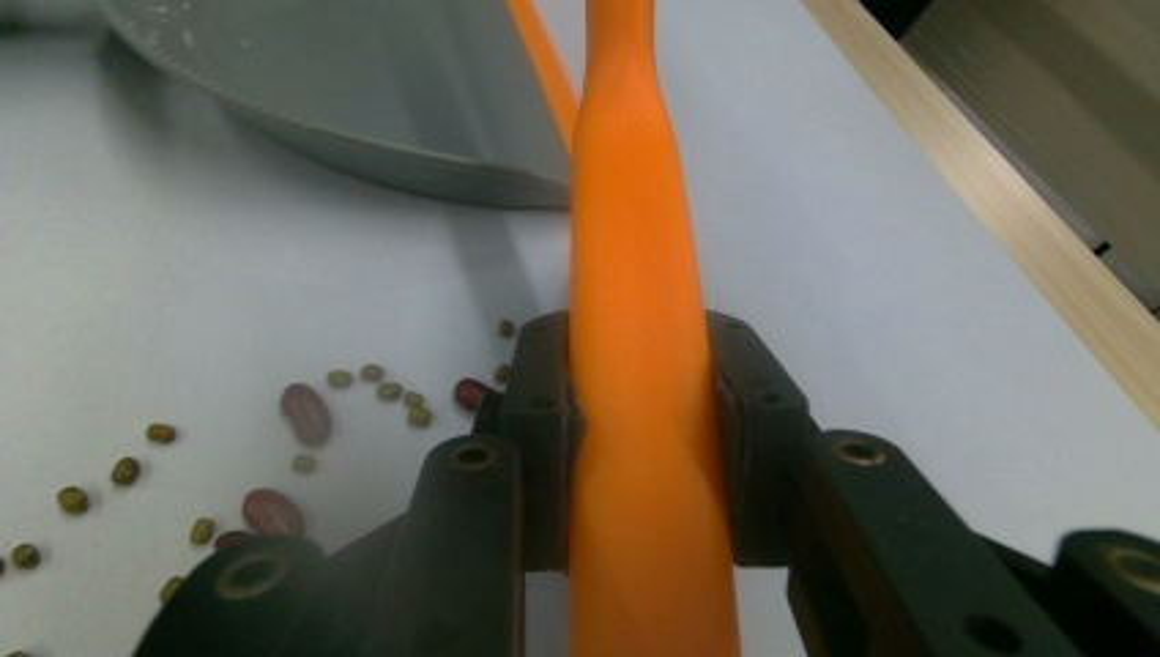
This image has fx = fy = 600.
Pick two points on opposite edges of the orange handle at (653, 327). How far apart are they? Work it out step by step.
True span ≈ 2.0 cm
Edges: (574, 331), (705, 326)
Span in pixels = sqrt((705 - 574)^2 + (331 - 326)^2) = 131 px
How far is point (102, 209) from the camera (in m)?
0.158
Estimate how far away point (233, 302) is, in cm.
15.2
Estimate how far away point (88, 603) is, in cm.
11.1
